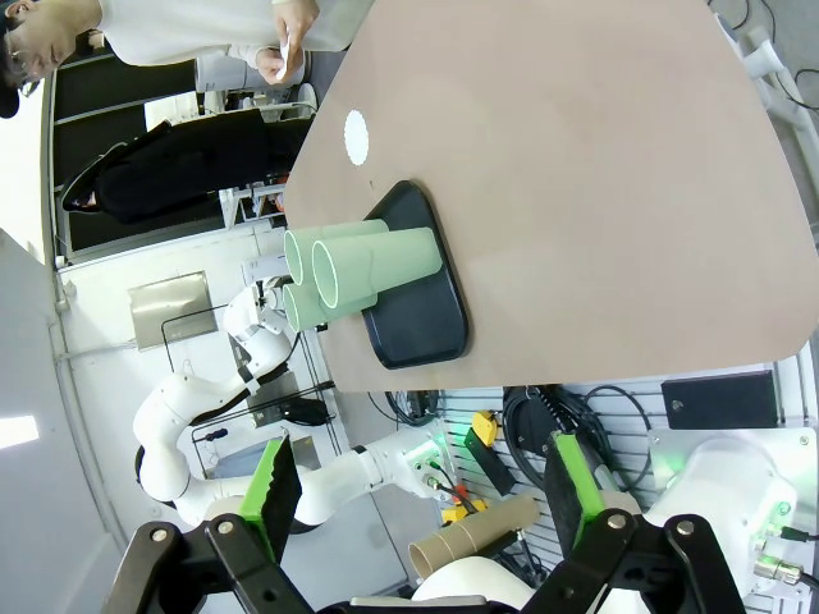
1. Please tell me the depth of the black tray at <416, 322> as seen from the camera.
28.9 inches.
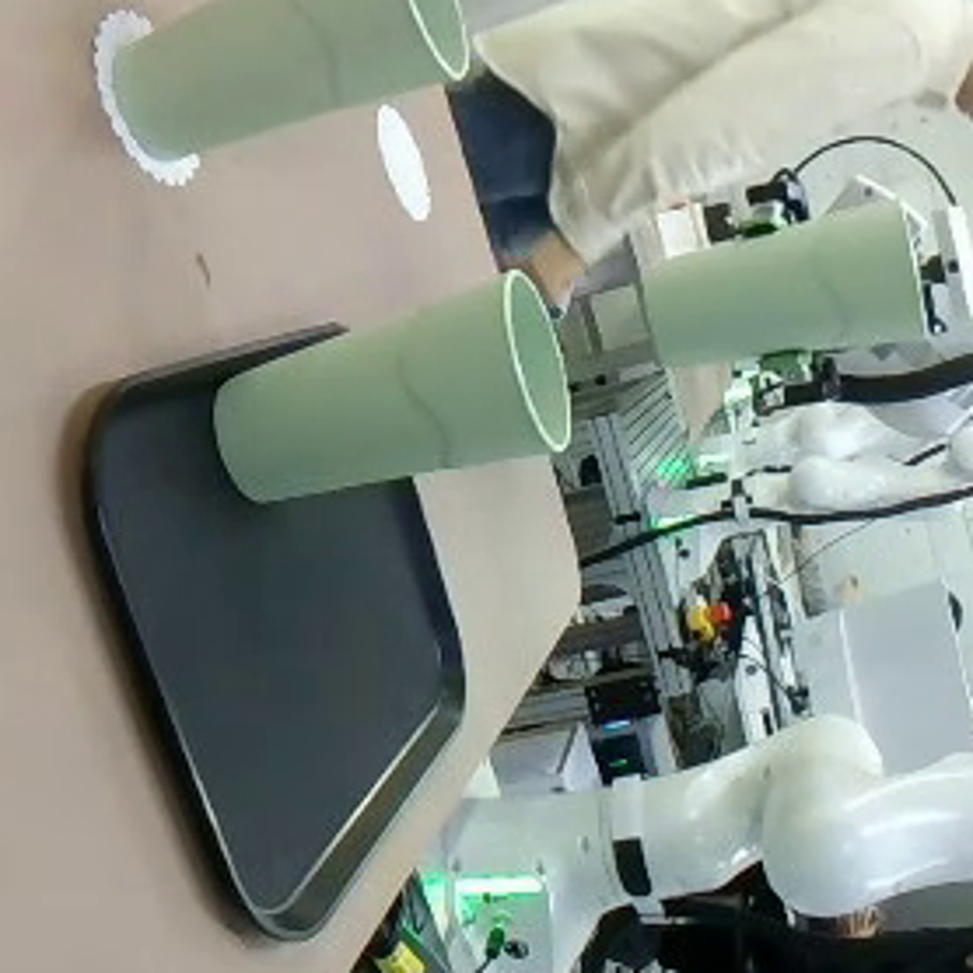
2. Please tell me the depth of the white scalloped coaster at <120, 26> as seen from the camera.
22.2 inches.
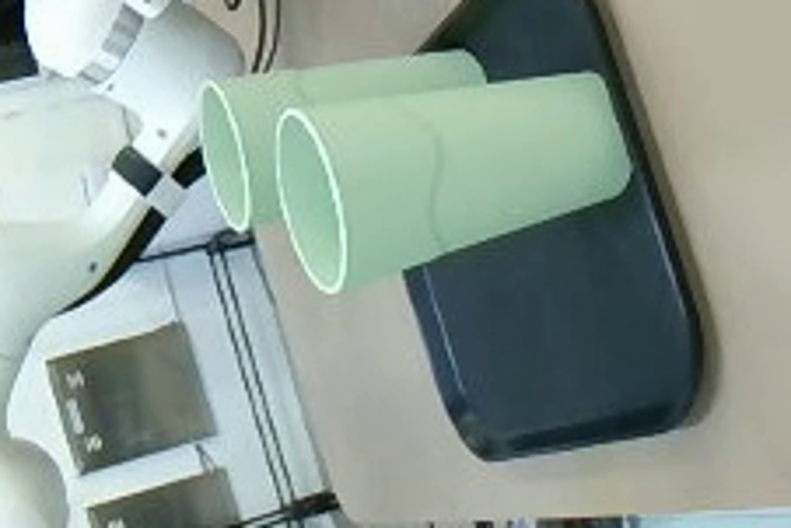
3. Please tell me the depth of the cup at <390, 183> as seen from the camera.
21.5 inches.
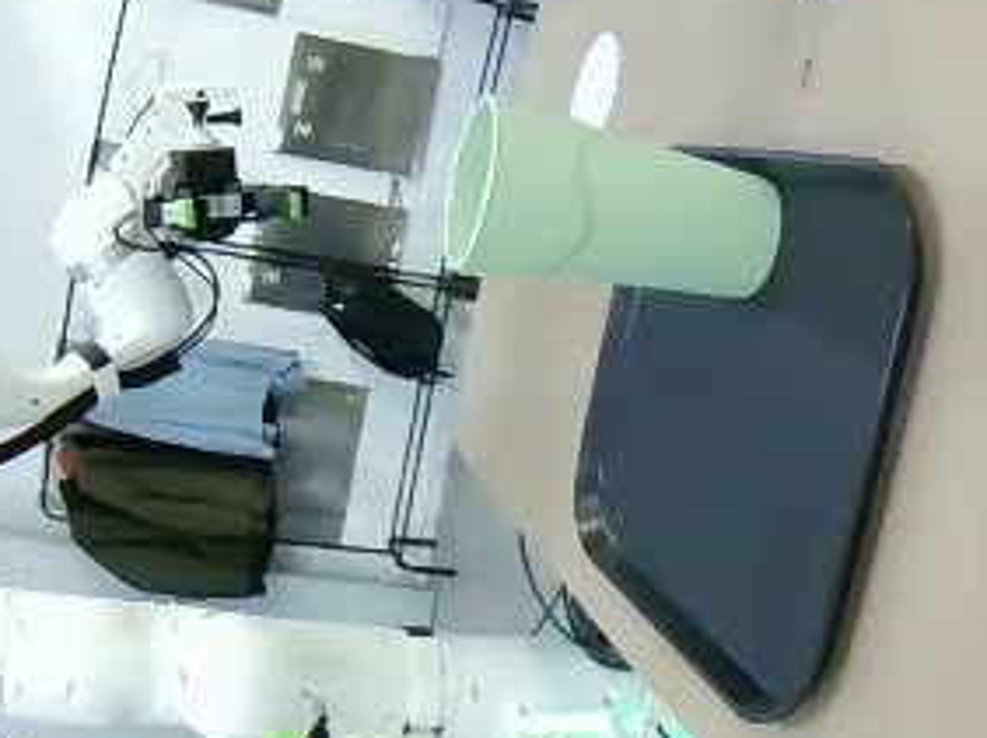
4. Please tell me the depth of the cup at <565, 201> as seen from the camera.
23.0 inches.
